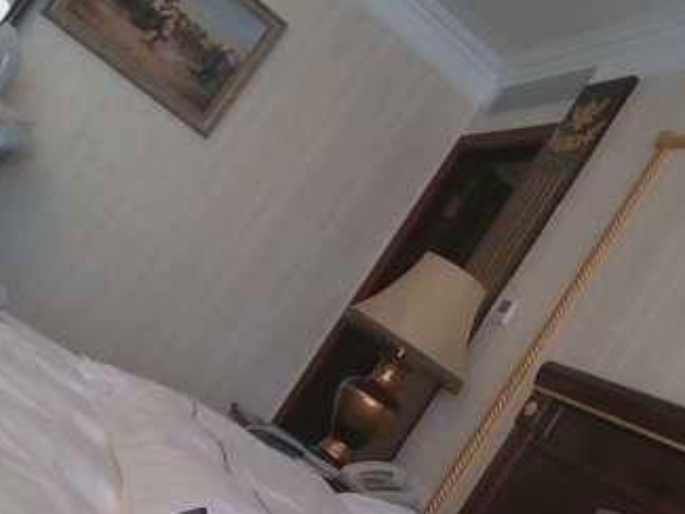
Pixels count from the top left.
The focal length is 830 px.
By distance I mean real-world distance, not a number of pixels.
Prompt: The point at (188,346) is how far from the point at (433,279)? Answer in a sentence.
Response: It's about 144 centimeters.

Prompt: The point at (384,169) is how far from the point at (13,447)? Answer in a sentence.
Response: It's about 304 centimeters.

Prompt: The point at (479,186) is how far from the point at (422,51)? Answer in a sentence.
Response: It's about 65 centimeters.

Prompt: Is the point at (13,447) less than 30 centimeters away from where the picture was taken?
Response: No.

